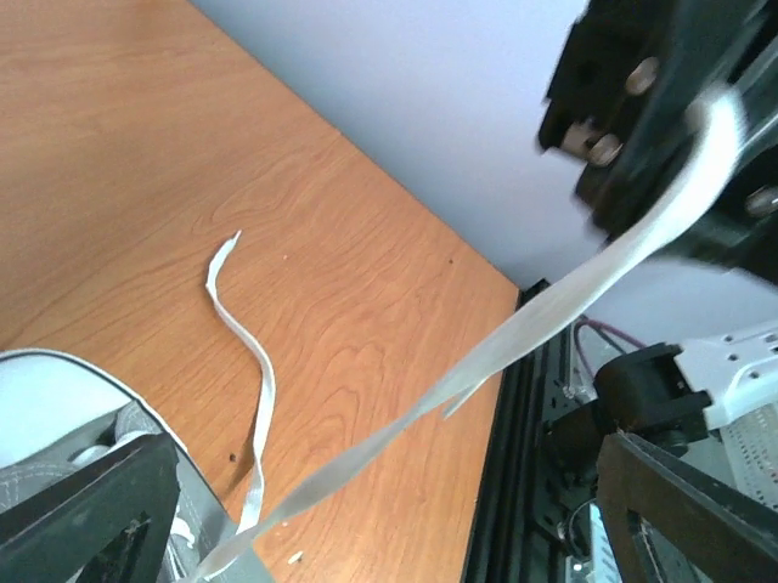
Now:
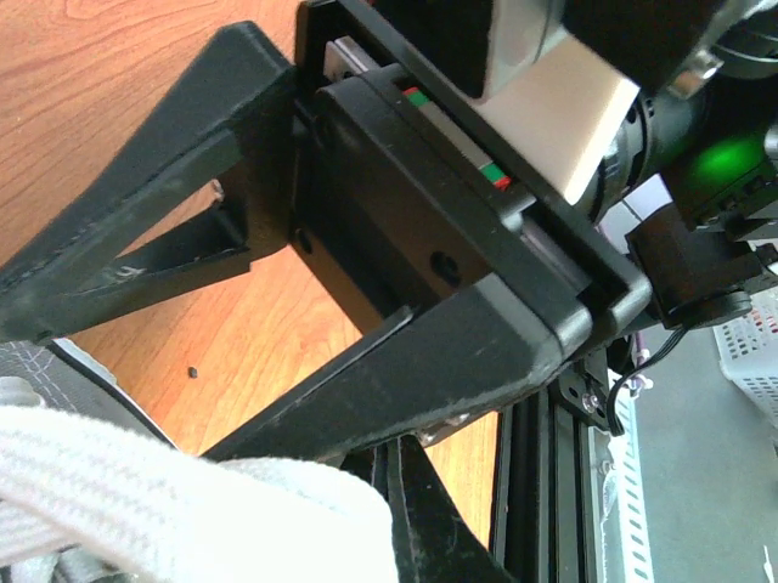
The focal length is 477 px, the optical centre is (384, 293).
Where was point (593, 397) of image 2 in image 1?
[571, 529]
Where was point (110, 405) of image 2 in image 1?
[183, 461]
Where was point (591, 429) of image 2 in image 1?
[568, 558]
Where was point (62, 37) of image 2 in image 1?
[188, 246]
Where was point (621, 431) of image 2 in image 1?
[598, 564]
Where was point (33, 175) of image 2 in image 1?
[159, 326]
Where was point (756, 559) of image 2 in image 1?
out of view
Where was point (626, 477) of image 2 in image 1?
out of view
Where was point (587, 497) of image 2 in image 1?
out of view
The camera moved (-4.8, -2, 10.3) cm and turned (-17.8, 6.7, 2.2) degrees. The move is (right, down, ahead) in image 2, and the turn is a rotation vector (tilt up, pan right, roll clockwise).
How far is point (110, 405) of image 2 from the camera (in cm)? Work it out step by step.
Same point in image 1: (183, 461)
Lens distortion: small
Without the rotation = (183, 461) rotated by (17.8, -6.7, -2.2) degrees = (132, 319)
Shift in y = 319 - 405 = -86 px
Pixels from centre = 319 - 293 = 26 px
Depth = (focal length * move down - pixels from centre * move ahead) / shift = (477 * (-2) - 26 * 10.3) / (-86) = (-954 - 267.8) / (-86) = -1221.8 / (-86) = 14.2 cm
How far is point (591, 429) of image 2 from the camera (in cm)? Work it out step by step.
Same point in image 1: (568, 558)
Lens distortion: small
Without the rotation = (568, 558) rotated by (17.8, -6.7, -2.2) degrees = (496, 377)
Shift in x = 496 - 591 = -95 px
Pixels from centre = 496 - 384 = 112 px
Depth = (focal length * move right - pixels from centre * move ahead) / shift = (477 * (-4.8) - 112 * 10.3) / (-95) = (-2289.6 - 1153.6) / (-95) = -3443.2 / (-95) = 36.2 cm
